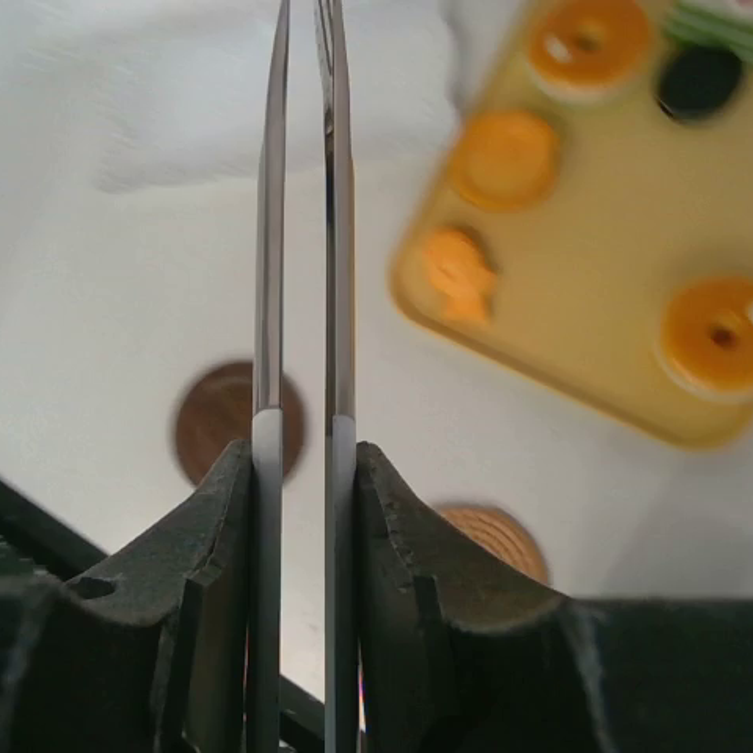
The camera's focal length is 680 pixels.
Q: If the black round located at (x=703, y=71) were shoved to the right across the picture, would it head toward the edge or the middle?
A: the edge
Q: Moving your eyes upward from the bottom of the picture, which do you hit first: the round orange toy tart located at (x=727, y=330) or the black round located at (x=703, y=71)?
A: the round orange toy tart
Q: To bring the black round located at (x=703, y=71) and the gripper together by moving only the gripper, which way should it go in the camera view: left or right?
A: right
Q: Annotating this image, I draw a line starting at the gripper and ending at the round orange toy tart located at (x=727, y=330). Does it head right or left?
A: right
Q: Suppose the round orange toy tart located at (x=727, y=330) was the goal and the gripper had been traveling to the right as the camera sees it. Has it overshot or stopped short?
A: stopped short
